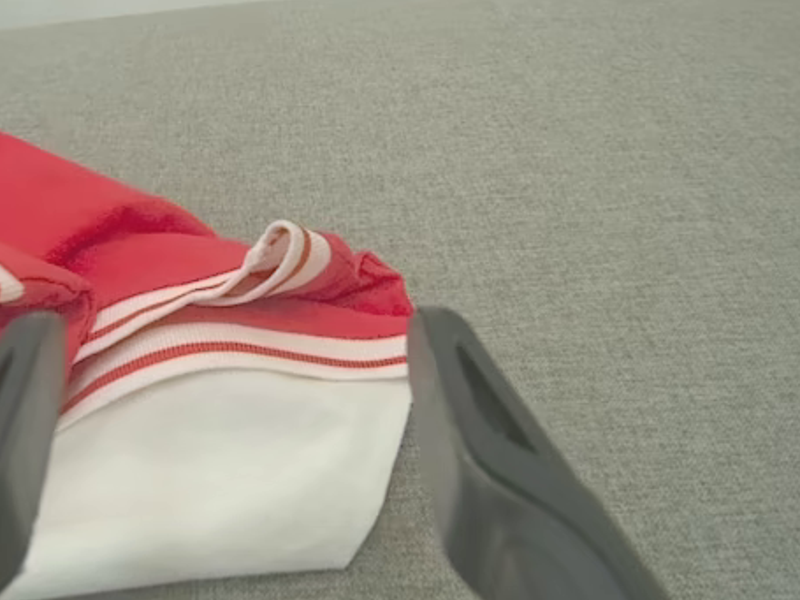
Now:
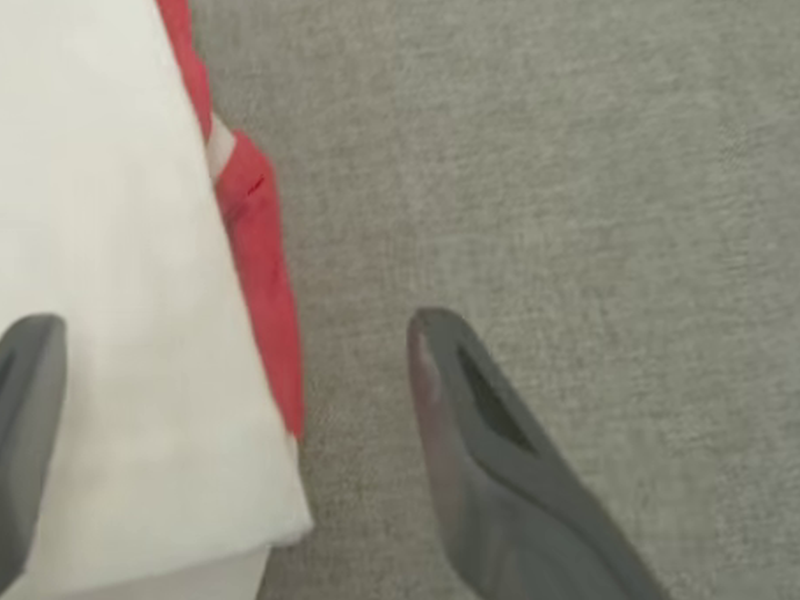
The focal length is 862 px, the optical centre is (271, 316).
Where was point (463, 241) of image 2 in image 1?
[539, 290]
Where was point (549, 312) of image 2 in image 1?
[602, 329]
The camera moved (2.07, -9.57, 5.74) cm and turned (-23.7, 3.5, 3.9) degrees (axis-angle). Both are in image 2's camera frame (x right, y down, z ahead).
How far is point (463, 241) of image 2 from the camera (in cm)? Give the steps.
Same point in image 1: (539, 290)
Lens distortion: small
Corrected for the turn = (539, 290) rotated by (23.7, -3.5, -3.9) degrees = (492, -109)
Disparity in y = -109 - 241 = -350 px
Pixels from centre = -109 - 316 = -425 px
Depth = (focal length * move down - pixels from centre * move ahead) / disparity = (862 * (-9.57) - (-425) * 5.74) / (-350) = (-8249.34 - (-2439.5)) / (-350) = -5809.84 / (-350) = 16.6 cm
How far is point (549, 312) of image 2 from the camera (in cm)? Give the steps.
Same point in image 1: (602, 329)
Lens distortion: small
Corrected for the turn = (602, 329) rotated by (23.7, -3.5, -3.9) degrees = (556, -66)
Disparity in y = -66 - 312 = -378 px
Pixels from centre = -66 - 316 = -382 px
Depth = (focal length * move down - pixels from centre * move ahead) / disparity = (862 * (-9.57) - (-382) * 5.74) / (-378) = (-8249.34 - (-2192.68)) / (-378) = -6056.66 / (-378) = 16.0 cm
